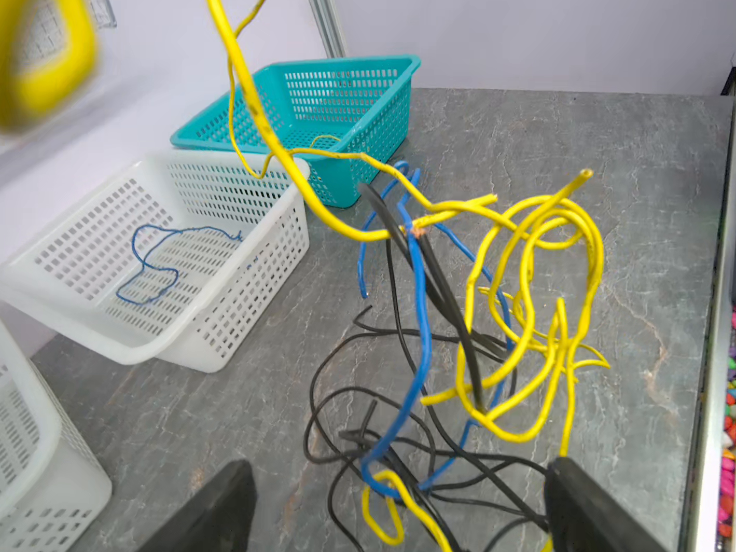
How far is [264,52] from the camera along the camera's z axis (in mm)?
717

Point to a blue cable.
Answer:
(145, 265)

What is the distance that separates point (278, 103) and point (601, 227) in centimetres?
61.6

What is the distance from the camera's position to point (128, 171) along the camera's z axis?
1.830ft

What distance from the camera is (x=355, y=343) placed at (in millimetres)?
367

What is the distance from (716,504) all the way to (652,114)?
1.495 ft

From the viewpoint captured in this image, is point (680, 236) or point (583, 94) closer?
point (680, 236)

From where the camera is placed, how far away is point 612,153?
1.415 ft

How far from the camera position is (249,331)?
0.420m

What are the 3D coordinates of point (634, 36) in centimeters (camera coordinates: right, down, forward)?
(39.5, -33.1, 49.6)

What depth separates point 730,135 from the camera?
395 millimetres

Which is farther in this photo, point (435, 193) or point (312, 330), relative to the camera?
point (435, 193)

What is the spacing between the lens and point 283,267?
431 mm

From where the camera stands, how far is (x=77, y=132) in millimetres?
529

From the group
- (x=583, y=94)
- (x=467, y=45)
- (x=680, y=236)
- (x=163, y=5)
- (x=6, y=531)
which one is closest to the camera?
(x=6, y=531)

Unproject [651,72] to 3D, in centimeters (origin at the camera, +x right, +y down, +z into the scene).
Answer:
(43.7, -29.3, 51.3)

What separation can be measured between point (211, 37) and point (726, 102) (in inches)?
31.08

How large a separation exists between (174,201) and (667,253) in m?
0.672
